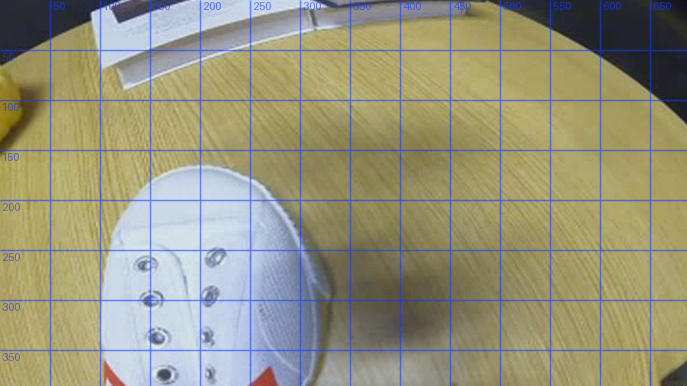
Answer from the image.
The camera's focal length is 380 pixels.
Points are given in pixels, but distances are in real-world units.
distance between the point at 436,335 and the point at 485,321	28 millimeters.
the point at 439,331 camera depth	155 millimeters.
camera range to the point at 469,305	163 millimeters.
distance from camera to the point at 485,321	160 millimeters.
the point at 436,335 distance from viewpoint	154 millimeters.
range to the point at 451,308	161 millimeters.
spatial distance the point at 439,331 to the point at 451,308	12 millimeters.
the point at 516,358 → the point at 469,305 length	37 millimeters.
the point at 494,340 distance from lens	157 millimeters.
